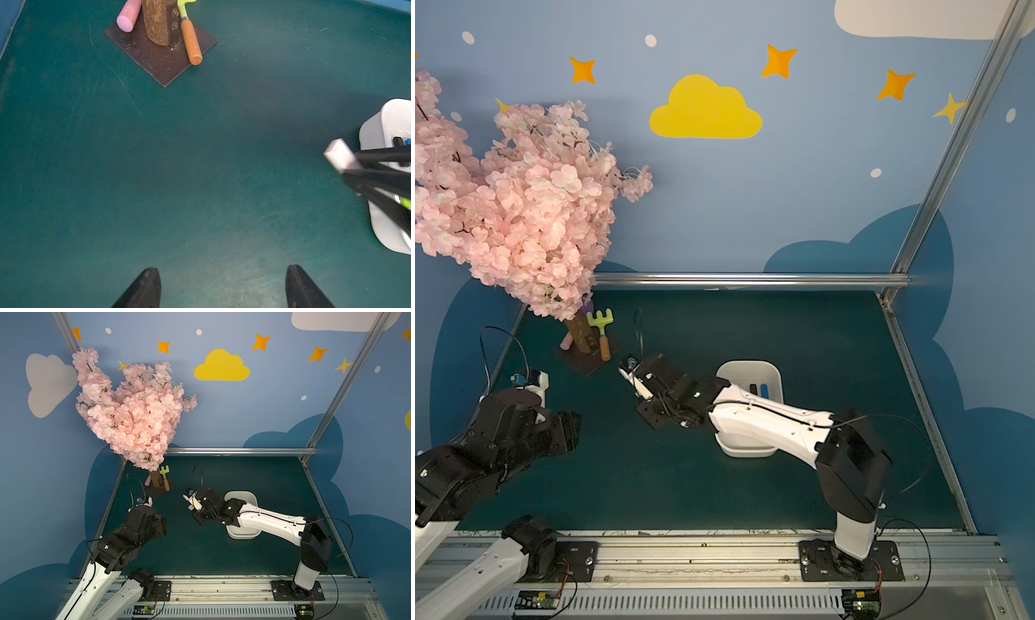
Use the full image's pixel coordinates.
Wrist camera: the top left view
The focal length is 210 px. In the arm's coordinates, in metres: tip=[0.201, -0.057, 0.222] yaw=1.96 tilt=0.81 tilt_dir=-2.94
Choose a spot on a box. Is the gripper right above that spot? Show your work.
Box: at (379, 122)
Where the gripper would land: (196, 231)
Gap right in the image ≈ 0.292 m
Gap up in the image ≈ 0.155 m
Image right, in the arm's axes = (cos(yaw), sin(yaw)) = (cos(1.96), sin(1.96)) = (-0.379, 0.925)
Image up, in the arm's axes = (-sin(yaw), cos(yaw)) = (-0.925, -0.379)
Move = gap right × image right + gap up × image up = 0.292 × (-0.379, 0.925) + 0.155 × (-0.925, -0.379) = (-0.254, 0.211) m
Goal = tip + move = (0.201, -0.057) + (-0.254, 0.211) = (-0.053, 0.154) m
Length of the move = √((-0.254)² + 0.211²) = 0.330 m
Lined up (within 0.02 m)? 0.330 ≥ 0.02, so no
